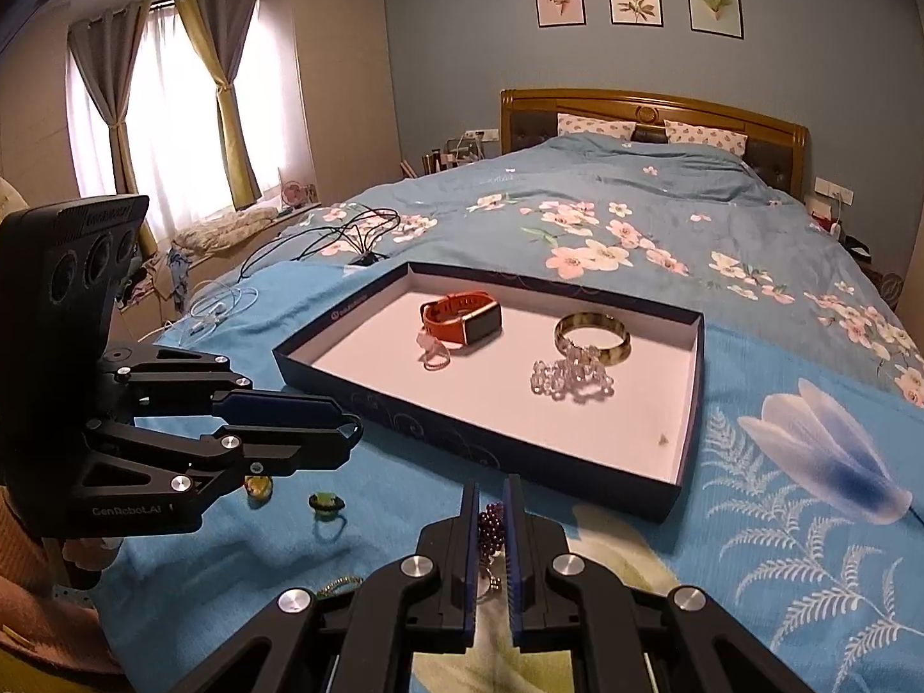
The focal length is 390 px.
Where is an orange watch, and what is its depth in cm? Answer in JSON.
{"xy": [466, 319], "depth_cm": 30.2}
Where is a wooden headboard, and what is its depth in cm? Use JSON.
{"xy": [775, 149], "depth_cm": 130.7}
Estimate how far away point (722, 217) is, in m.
0.936
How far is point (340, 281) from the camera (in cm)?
42.7
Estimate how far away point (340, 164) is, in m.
2.202
